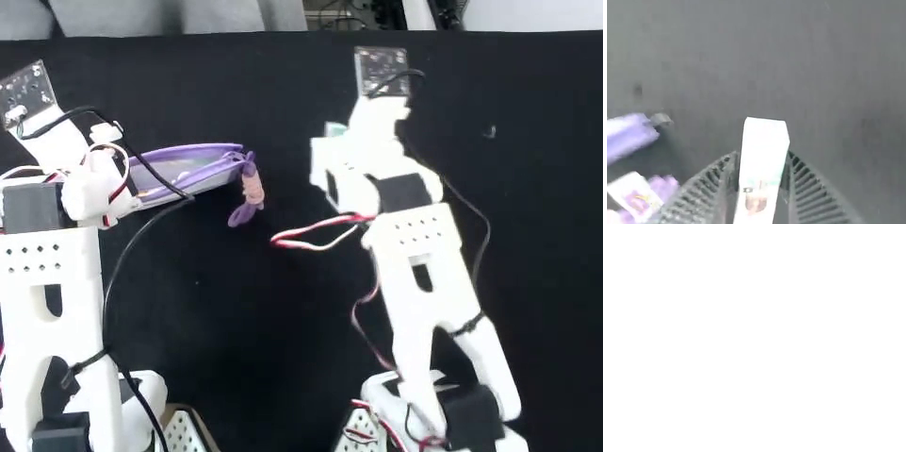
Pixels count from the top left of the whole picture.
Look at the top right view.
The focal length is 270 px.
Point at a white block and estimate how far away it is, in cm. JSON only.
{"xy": [759, 182], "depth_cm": 11.7}
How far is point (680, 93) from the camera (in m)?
0.270
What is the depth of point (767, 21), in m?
0.271
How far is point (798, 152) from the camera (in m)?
0.241
